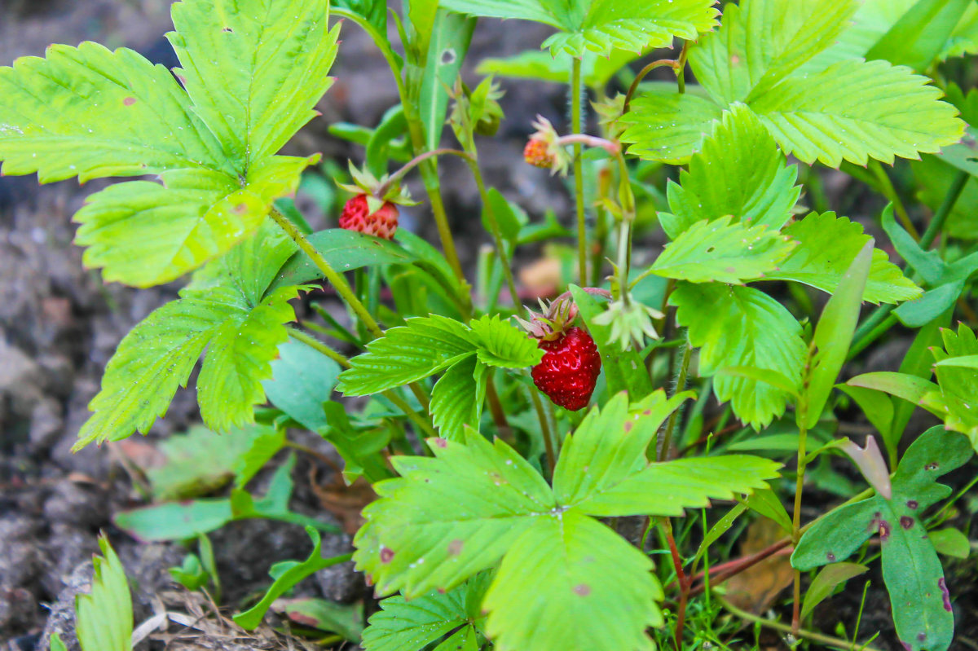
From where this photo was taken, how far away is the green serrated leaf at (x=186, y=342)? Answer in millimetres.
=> Looks like 167 mm.
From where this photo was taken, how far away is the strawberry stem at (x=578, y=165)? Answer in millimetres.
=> Looks like 189 mm.
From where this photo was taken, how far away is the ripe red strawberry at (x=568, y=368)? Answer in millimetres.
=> Looks like 165 mm.
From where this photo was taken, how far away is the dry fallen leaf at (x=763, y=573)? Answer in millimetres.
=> Looks like 205 mm.
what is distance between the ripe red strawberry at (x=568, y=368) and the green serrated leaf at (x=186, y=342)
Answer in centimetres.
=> They're about 6.7 cm apart.
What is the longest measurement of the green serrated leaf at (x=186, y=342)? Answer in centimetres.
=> close to 4.7 cm
